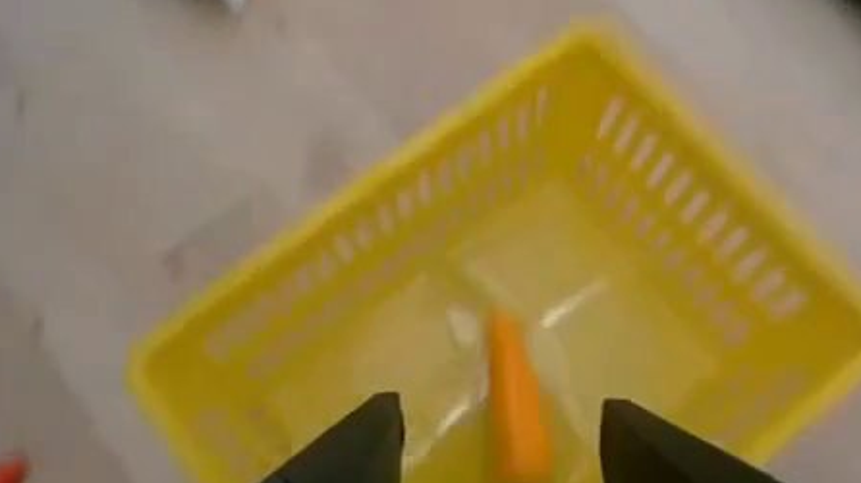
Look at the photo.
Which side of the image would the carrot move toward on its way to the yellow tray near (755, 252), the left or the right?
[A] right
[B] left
A
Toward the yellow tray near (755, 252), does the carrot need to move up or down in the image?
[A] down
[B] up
B
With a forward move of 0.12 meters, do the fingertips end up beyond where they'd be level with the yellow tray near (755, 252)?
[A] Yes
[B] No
A
